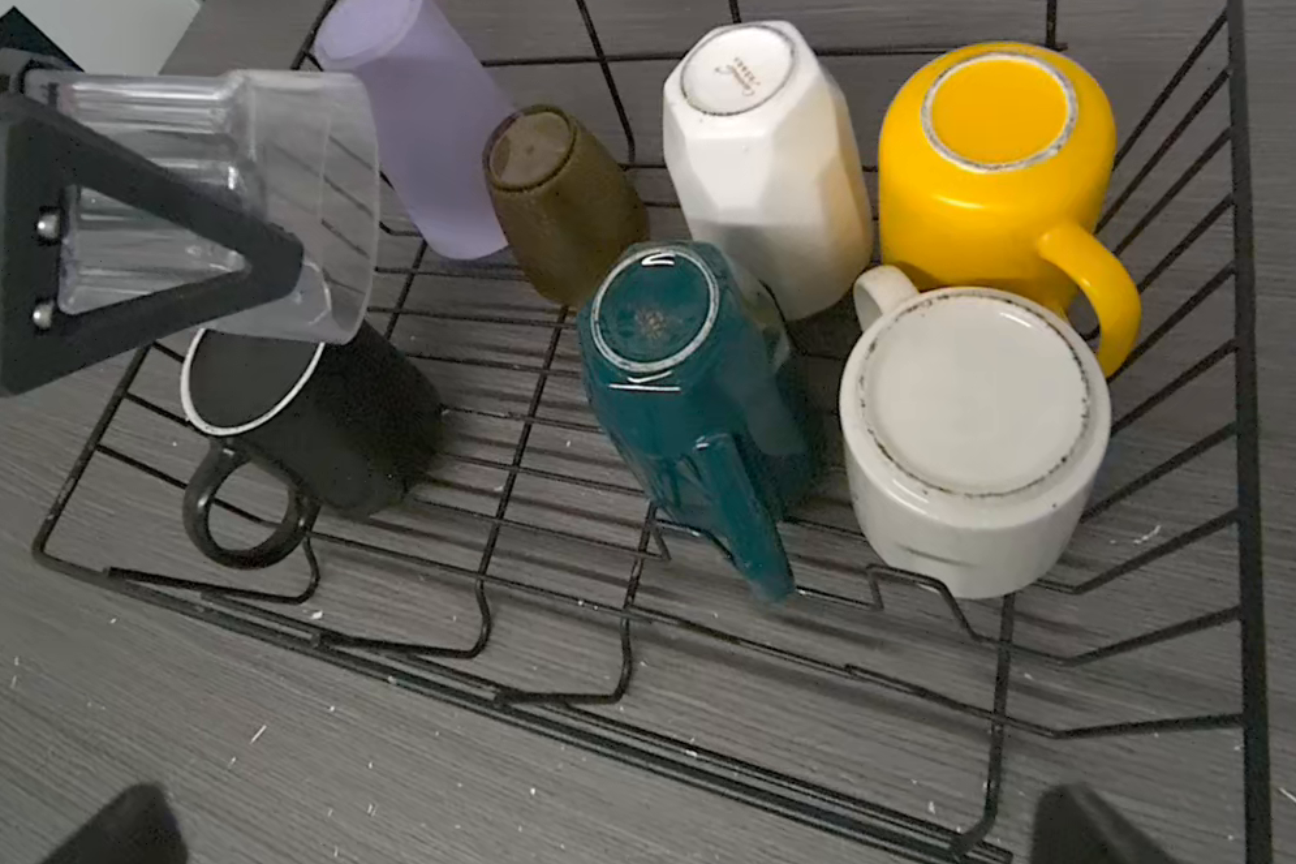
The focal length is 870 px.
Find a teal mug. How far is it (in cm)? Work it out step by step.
Pixel: (694, 374)
Edges: (641, 243), (777, 600)
Size in pixels = sqrt((777 - 641)**2 + (600 - 243)**2) = 382 px
Real size ~ 13.2 cm
Depth = focal length * real size / size in pixels = 870 * 13.2 / 382 = 30.1 cm
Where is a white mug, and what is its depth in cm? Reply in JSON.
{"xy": [972, 391], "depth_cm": 28.6}
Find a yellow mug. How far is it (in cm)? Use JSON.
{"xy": [998, 130], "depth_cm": 30.9}
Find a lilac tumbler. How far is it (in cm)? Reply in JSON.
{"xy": [391, 38], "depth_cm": 40.9}
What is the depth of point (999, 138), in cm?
30.7
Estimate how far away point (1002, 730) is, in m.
0.33
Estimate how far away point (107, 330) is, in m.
0.22
